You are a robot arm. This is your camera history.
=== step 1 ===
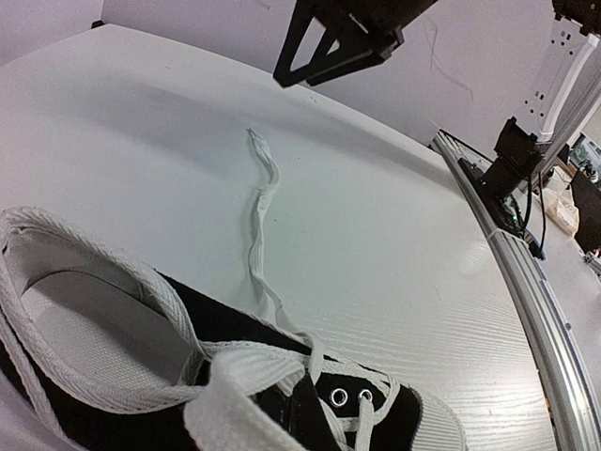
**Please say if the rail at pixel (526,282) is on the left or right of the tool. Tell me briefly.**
Right, as far as I can tell.

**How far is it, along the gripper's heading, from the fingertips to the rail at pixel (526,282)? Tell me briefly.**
21.9 cm or so.

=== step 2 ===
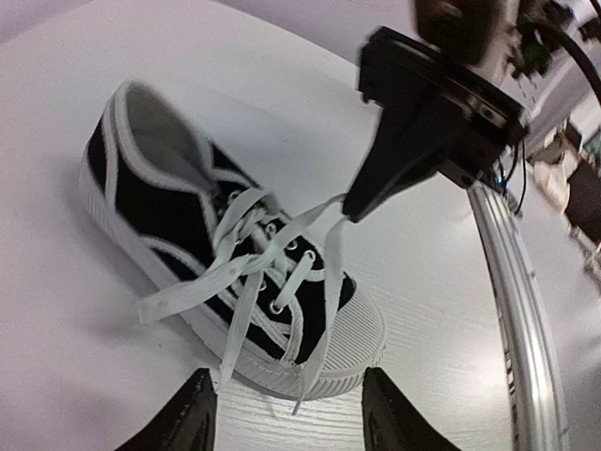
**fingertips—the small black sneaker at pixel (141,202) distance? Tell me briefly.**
Roughly 12.6 cm.

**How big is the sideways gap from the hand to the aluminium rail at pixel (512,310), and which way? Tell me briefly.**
Best guess: 27.3 cm to the right.

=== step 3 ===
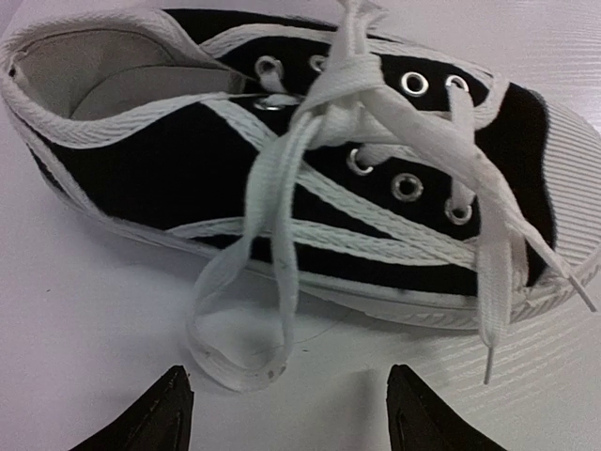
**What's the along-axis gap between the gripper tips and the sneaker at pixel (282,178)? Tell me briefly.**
Around 0.8 cm to go.

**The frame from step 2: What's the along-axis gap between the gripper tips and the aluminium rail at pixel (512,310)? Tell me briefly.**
Around 18.2 cm to go.

